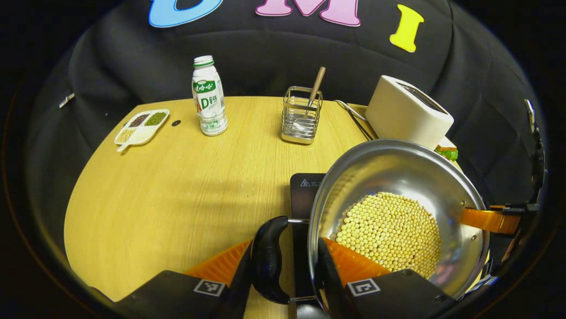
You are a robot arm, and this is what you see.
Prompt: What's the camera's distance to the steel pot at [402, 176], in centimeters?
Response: 21.6 cm.

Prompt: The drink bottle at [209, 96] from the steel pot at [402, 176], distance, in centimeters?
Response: 38.1 cm.

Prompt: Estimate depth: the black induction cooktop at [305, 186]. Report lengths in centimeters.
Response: 22.3 cm.

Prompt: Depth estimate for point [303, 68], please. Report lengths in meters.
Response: 0.538 m.

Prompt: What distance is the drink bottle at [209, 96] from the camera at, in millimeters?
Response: 307 mm.

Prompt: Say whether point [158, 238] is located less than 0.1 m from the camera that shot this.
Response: No.

